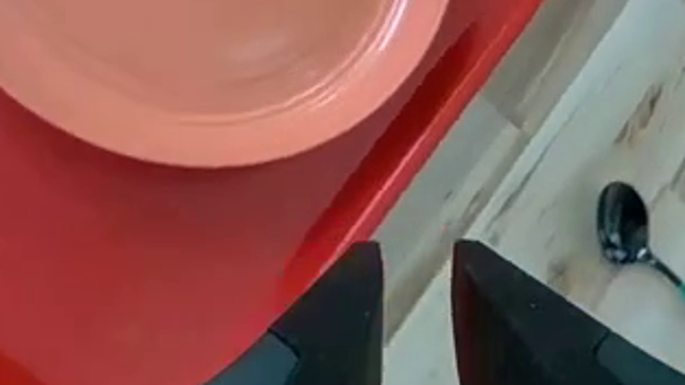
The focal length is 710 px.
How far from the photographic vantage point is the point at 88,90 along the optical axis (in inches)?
12.28

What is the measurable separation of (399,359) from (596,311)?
0.128 metres

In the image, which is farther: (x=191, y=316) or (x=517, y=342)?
(x=191, y=316)

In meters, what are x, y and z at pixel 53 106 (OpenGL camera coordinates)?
(-0.120, 0.036, -0.295)

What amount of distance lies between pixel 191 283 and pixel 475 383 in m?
0.269

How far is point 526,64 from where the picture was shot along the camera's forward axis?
408 millimetres

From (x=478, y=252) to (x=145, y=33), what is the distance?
27.0 centimetres

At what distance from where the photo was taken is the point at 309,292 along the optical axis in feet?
0.284

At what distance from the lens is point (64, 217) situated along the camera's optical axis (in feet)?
1.074

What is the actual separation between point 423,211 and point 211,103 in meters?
0.128

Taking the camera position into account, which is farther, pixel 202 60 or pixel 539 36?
pixel 539 36

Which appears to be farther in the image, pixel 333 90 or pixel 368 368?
pixel 333 90

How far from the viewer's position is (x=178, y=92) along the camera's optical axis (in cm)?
33.3

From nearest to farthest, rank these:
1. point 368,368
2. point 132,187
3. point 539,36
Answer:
point 368,368
point 132,187
point 539,36

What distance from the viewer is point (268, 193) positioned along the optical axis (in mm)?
357

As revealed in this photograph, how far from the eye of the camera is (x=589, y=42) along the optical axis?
0.422 m

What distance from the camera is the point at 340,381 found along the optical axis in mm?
65

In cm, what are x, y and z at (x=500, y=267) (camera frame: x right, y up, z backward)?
(2.1, -1.0, -9.6)

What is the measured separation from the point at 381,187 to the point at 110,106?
13.5cm

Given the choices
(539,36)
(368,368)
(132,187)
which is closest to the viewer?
(368,368)

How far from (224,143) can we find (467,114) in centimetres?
14.5

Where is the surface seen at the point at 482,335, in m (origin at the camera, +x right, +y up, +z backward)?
(0.017, -0.017, -0.087)

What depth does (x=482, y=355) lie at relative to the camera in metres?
0.088
